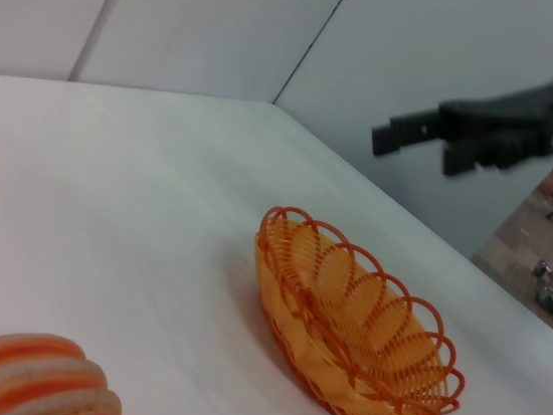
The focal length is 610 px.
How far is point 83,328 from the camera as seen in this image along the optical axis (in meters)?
0.30

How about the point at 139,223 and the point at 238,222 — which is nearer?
the point at 139,223

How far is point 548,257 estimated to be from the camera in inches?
125.84

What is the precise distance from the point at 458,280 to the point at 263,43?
1.169 ft

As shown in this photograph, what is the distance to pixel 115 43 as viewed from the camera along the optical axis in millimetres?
533

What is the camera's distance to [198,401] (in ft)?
0.98

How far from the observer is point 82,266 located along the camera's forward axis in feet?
1.09

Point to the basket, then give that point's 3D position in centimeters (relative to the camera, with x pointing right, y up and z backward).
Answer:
(360, 331), at (6.0, -8.8, -43.4)

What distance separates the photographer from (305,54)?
2.760 ft

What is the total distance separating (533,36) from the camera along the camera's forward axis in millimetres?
735

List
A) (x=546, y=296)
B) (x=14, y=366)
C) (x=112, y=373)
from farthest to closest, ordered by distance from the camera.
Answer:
(x=546, y=296) > (x=112, y=373) > (x=14, y=366)

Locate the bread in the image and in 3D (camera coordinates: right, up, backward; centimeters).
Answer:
[39, 402], at (-7.5, -6.2, -19.4)

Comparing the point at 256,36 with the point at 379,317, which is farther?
the point at 256,36

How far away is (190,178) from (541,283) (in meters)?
2.64

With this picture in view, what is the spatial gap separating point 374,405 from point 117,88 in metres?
0.38

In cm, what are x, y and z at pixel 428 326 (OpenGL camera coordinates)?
(13.4, -10.5, -53.9)

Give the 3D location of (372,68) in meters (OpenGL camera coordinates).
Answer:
(0.127, 0.183, -0.817)

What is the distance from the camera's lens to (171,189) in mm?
468

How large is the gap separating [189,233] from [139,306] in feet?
0.34
